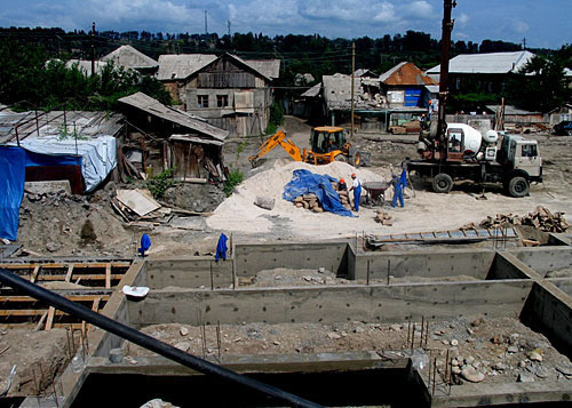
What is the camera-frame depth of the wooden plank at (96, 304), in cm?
1053.1
